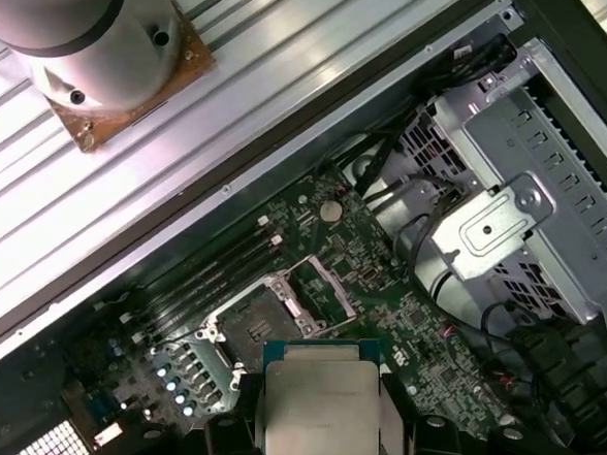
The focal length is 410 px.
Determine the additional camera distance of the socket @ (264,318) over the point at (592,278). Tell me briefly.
Around 7.7 cm deeper.

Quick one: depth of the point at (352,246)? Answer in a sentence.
Its depth is about 37.4 cm.

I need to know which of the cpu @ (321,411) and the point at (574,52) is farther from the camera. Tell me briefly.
The point at (574,52), by depth.

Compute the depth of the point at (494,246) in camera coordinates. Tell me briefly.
About 29.2 cm from the camera.

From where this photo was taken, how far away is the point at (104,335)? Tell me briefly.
Estimated at 36.7 cm.

